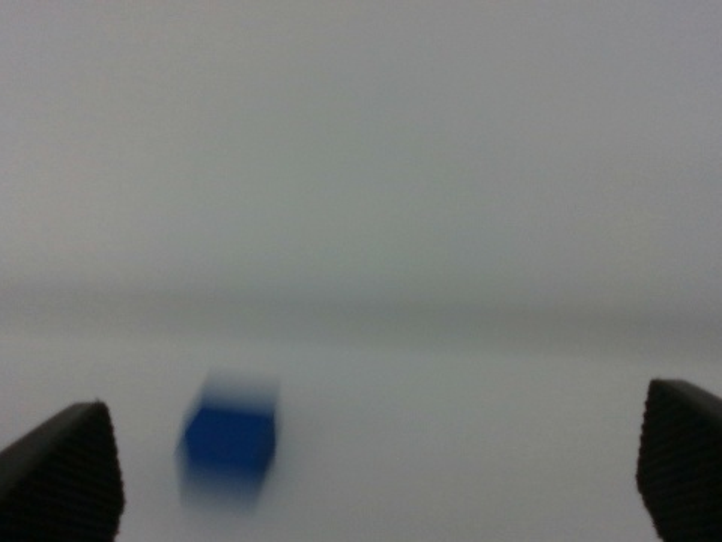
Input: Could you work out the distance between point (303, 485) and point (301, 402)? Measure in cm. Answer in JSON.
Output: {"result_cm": 8.4}
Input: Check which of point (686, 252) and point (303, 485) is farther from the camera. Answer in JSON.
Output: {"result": "point (686, 252)"}
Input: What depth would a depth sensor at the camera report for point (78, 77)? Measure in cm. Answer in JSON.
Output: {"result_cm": 57.6}
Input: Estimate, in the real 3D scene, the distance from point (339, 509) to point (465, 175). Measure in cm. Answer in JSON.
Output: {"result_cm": 31.3}
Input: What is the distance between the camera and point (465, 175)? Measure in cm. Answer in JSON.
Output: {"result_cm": 60.9}
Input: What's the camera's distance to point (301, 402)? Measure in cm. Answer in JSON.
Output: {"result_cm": 52.4}
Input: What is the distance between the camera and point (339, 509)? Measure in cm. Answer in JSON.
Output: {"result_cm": 43.7}
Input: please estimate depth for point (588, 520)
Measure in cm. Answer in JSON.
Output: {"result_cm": 44.7}
